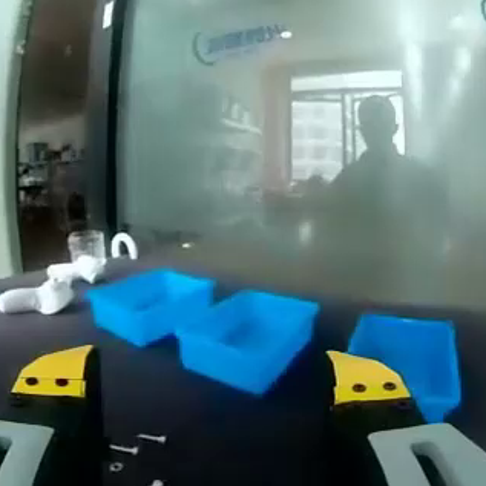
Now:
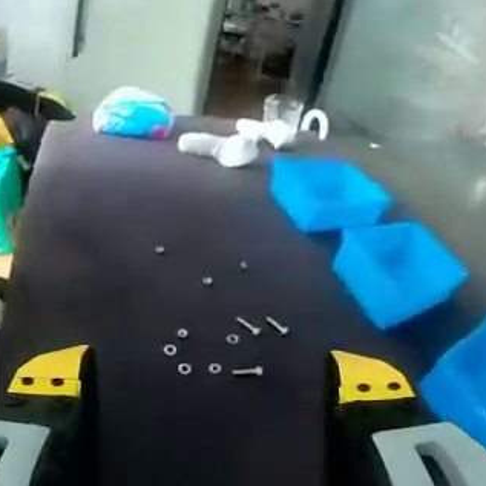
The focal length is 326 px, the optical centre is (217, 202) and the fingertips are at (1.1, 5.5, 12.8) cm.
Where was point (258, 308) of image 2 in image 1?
[126, 433]
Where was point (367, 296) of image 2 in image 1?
[229, 374]
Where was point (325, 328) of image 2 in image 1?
[205, 418]
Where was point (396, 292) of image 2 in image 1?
[256, 356]
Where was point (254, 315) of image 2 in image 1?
[126, 438]
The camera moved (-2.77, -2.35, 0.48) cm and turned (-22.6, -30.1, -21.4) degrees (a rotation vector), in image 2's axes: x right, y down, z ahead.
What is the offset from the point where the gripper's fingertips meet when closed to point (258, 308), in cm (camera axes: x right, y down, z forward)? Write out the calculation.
Match in image 1: (126, 433)
Lens distortion: too large to triangulate
Depth: about 30.3 cm
Right of the camera: about 3.9 cm
Down from the camera: about 10.4 cm
From the fingertips = (right, down, depth) - fingertips = (3.9, 10.4, 30.3) - (1.1, 5.5, 12.8) = (2.8, 4.9, 17.5) cm
Between the fingers? no
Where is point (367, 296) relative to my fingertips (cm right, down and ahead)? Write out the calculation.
Match in image 1: (229, 374)
Lens distortion: too large to triangulate
Depth: about 32.0 cm
Right of the camera: about 16.4 cm
Down from the camera: about 10.4 cm
From the fingertips = (right, down, depth) - fingertips = (16.4, 10.4, 32.0) - (1.1, 5.5, 12.8) = (15.3, 4.9, 19.2) cm
Between the fingers? no
